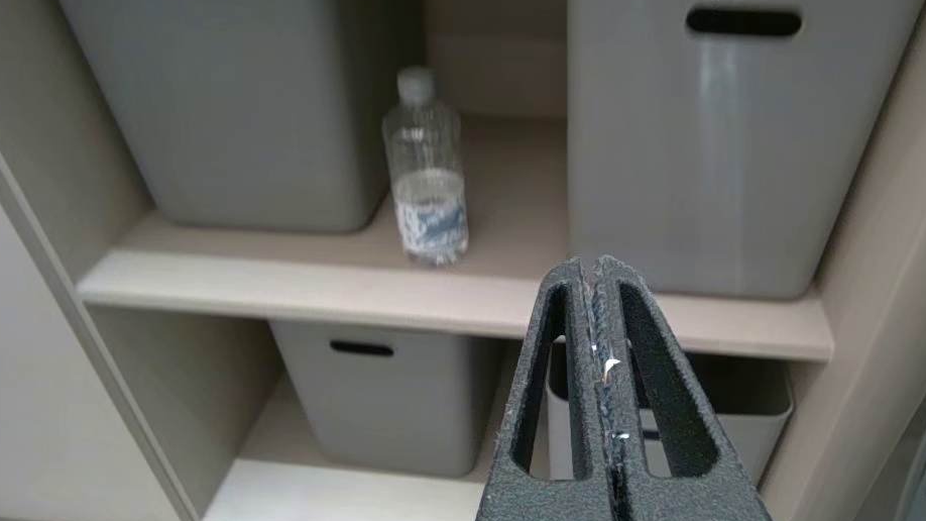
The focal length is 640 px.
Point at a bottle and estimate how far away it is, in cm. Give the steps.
Pixel: (424, 125)
Edge pixels: (416, 66), (432, 266)
Apparent size = sqrt((432 - 416)**2 + (266 - 66)**2) = 201 px
Real size ~ 19.4 cm
Distance = focal length * real size / apparent size = 640 * 19.4 / 201 = 61.8 cm
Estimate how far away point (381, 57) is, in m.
0.667
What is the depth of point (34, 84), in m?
0.553
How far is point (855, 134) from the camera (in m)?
0.492
